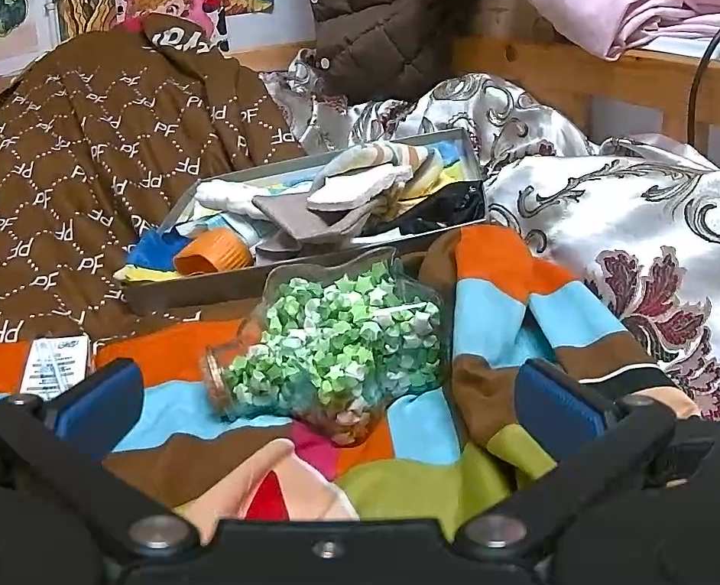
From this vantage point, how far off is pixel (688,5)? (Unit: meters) 0.565 meters
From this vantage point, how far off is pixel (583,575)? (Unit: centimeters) 5.1 centimeters
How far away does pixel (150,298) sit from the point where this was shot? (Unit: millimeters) 587 millimeters
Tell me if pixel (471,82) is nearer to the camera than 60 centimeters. no
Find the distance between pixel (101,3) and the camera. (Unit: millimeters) 1347 millimeters
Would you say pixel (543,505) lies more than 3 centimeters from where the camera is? yes
